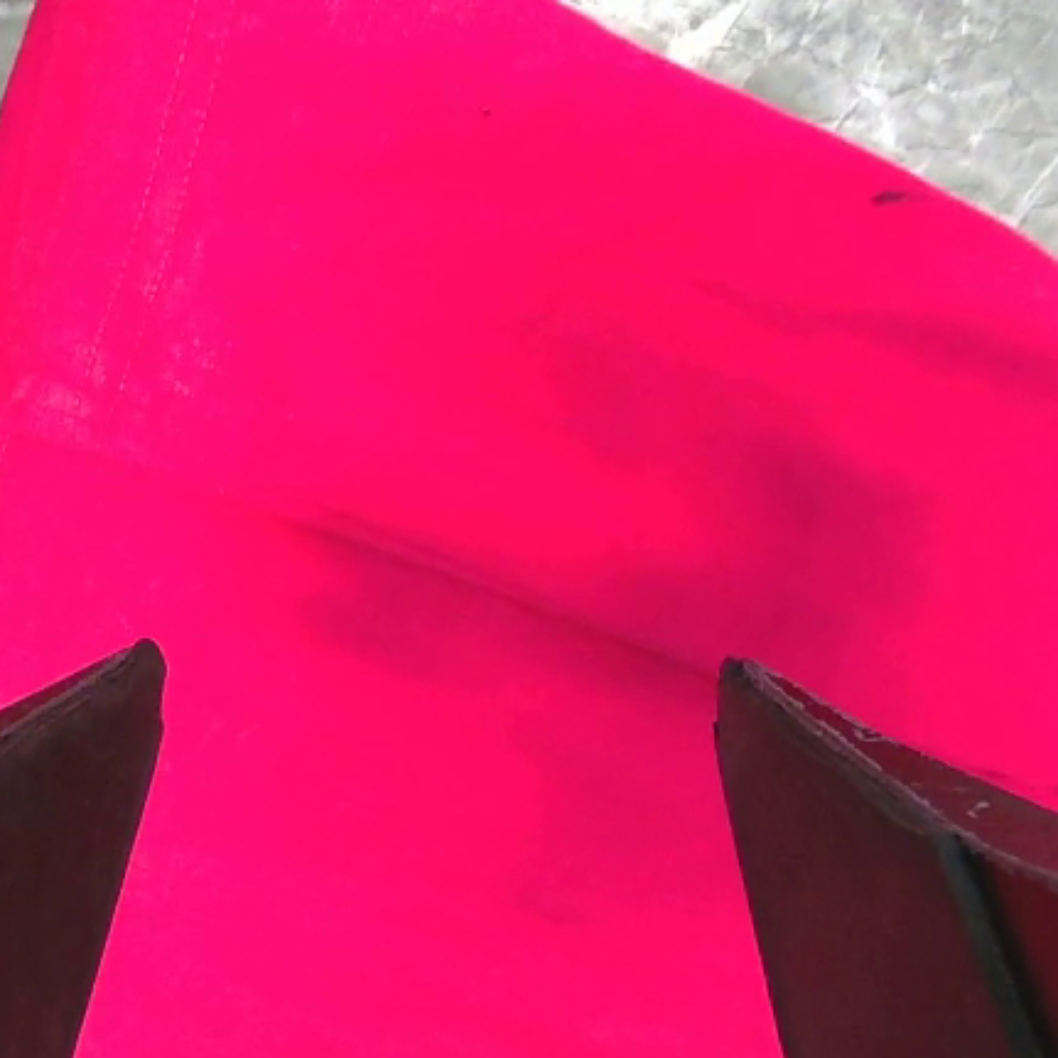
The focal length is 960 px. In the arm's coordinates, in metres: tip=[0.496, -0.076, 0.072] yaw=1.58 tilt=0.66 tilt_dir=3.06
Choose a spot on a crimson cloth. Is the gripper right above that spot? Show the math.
Crimson cloth: pixel (416, 357)
Going straight down, the gripper lands at: (431, 591)
Error right in the picture ≈ -0.004 m
Error up in the picture ≈ 0.048 m
Picture right, in the arm's axes = (cos(yaw), sin(yaw)) = (cos(1.58), sin(1.58)) = (-0.009, 1.000)
Picture up, in the arm's axes = (-sin(yaw), cos(yaw)) = (-1.000, -0.009)
Move = error right · picture right + error up · picture up = -0.004 · (-0.009, 1.000) + 0.048 · (-1.000, -0.009) = (-0.048, -0.004) m
Target = tip + move = (0.496, -0.076) + (-0.048, -0.004) = (0.448, -0.080) m
Length of the move = √((-0.048)² + (-0.004)²) = 0.048 m
Lined up (within 0.02 m)? 0.048 ≥ 0.02, so no
